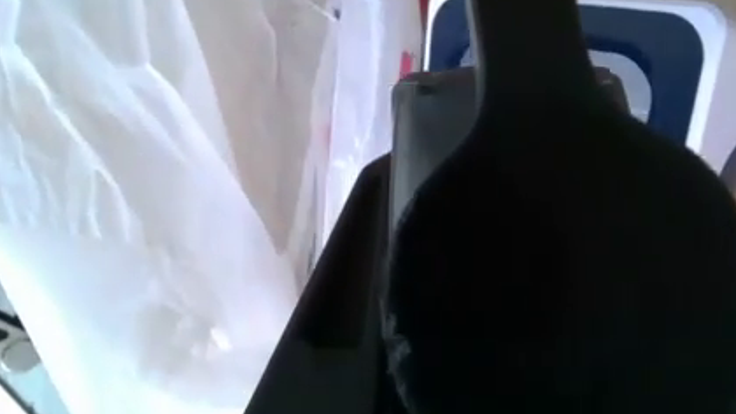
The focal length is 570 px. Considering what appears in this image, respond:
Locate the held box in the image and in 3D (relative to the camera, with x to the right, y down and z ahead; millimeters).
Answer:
[701, 65], at (78, -33, 126)

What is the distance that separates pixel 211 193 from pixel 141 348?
7.7 centimetres

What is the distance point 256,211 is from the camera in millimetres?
319

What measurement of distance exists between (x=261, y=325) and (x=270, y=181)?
82 millimetres

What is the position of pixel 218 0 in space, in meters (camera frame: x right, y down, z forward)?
(-0.076, -0.107, 0.307)

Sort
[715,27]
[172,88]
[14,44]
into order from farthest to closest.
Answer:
[172,88]
[14,44]
[715,27]

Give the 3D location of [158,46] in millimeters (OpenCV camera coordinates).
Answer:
(-95, -74, 277)

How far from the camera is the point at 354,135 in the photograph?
22.6 cm

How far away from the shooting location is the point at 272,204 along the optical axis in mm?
329

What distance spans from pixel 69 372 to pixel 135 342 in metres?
0.026

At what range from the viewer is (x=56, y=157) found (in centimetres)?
23.8

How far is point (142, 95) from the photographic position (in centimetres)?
26.7

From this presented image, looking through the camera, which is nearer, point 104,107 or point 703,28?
point 703,28

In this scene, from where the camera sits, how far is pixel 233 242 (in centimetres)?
29.9

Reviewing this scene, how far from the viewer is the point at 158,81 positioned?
27.5 cm

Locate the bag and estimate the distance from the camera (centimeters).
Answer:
(111, 153), 25.4 centimeters

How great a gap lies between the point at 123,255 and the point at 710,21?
9.10 inches

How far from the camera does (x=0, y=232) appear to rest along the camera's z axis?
0.733ft

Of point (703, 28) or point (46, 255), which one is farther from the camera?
point (46, 255)
